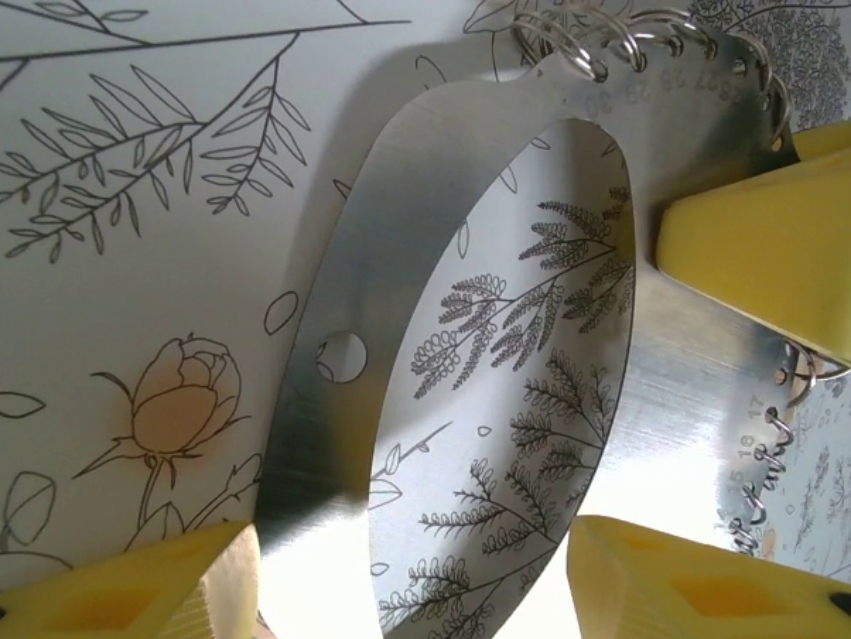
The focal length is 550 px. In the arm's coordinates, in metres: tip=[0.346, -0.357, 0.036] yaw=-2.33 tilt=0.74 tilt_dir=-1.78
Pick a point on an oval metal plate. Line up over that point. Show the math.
Oval metal plate: at (321, 383)
Spot straight below the gripper: (357, 509)
Gap right in the picture ≈ -0.007 m
Gap up in the picture ≈ 0.026 m
Picture right, in the arm's axes = (cos(yaw), sin(yaw)) = (cos(-2.33), sin(-2.33)) = (-0.688, -0.725)
Picture up, in the arm's axes = (-sin(yaw), cos(yaw)) = (0.725, -0.688)
Move = gap right * picture right + gap up * picture up = -0.007 * (-0.688, -0.725) + 0.026 * (0.725, -0.688) = (0.024, -0.013) m
Target = tip + move = (0.346, -0.357) + (0.024, -0.013) = (0.370, -0.370) m
Distance to move = sqrt(0.024^2 + (-0.013)^2) = 0.027 m
Lined up to begin with (within 0.02 m)? 0.027 >= 0.02, so no
